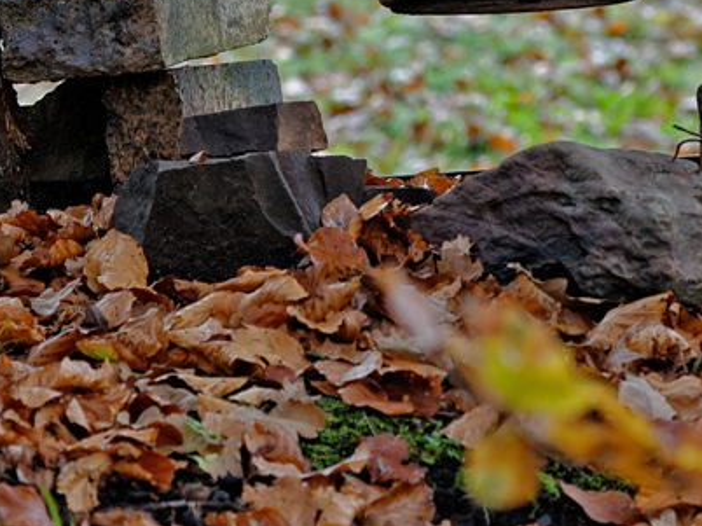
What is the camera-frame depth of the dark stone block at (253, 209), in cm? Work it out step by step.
Edges: (111, 219), (364, 198)
Real size across the line of sight ≈ 20.4 cm
Size in the image = √((364 - 111)² + (219 - 198)²) = 254 px
Focal length ≈ 5980 px
Depth = focal length · real size / size in the image = 5980 · 20.4 / 254 = 480.3 cm
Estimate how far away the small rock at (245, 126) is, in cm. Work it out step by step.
Edges: (181, 133), (323, 126)
Real size across the line of sight ≈ 11.9 cm
Size in the image = √((323 - 181)² + (133 - 126)²) = 142 px
Depth = focal length · real size / size in the image = 5980 · 11.9 / 142 = 501.1 cm
